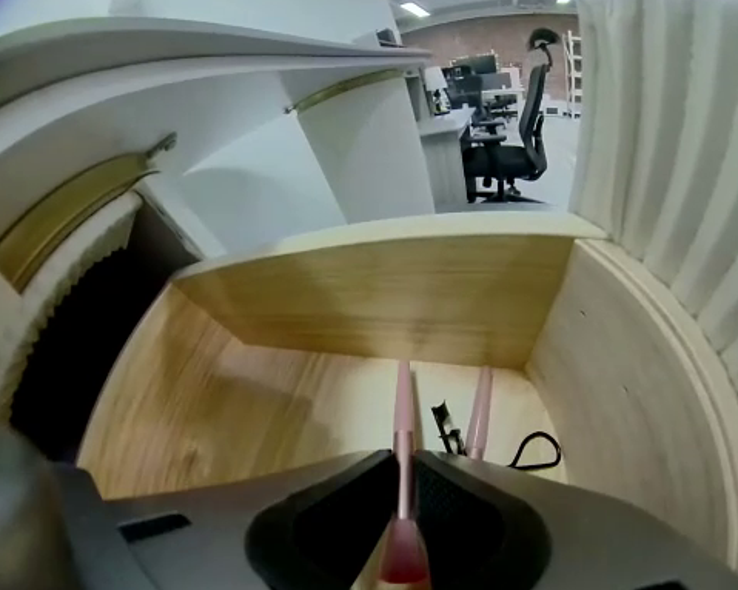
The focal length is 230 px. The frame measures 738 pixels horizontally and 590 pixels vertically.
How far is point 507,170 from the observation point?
121.7 cm

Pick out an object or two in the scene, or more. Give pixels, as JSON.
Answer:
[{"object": "open light-wood drawer", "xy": [381, 293]}, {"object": "thin pink stick", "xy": [405, 401]}]

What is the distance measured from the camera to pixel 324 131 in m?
0.478

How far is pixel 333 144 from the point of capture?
0.498m

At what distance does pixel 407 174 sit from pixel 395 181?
1.55 inches

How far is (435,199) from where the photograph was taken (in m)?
1.419

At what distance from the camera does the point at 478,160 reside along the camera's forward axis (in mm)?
1255

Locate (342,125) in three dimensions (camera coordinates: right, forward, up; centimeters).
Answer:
(-6.4, 46.5, 36.3)

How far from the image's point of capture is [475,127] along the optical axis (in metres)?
1.466

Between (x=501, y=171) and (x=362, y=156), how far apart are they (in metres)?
1.160

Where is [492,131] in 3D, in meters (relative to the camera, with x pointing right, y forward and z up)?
(0.841, 1.436, 1.232)

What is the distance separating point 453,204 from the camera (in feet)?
4.594

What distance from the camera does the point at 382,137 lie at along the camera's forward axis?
19.80 inches
